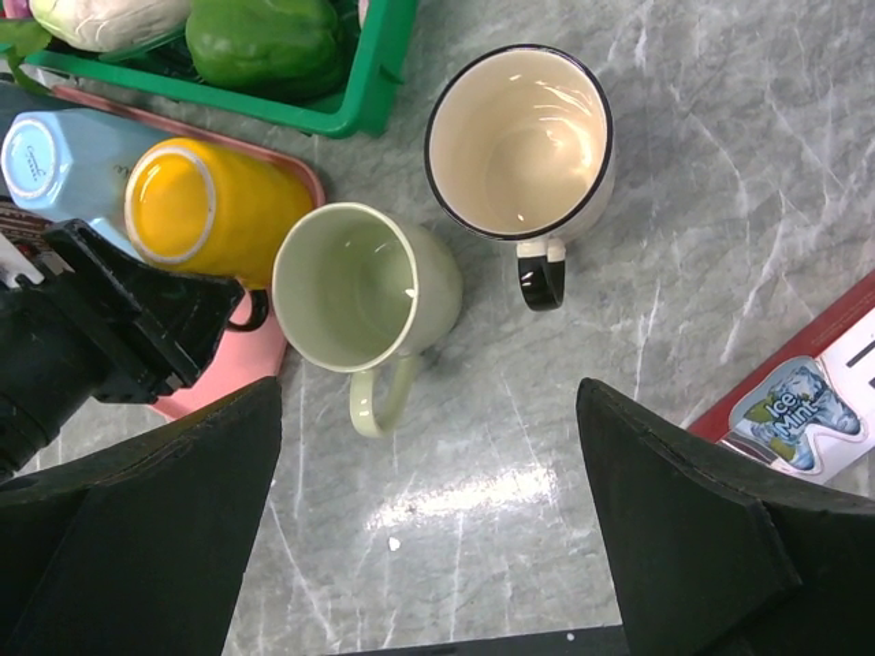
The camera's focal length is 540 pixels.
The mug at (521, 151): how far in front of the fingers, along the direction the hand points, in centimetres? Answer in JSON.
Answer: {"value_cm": 20.8}
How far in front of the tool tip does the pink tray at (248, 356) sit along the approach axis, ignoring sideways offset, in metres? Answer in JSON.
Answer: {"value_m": 0.159}
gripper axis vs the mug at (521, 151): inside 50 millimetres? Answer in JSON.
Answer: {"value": false}
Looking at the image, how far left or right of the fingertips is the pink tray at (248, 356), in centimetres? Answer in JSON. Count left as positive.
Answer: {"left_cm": 14.7}
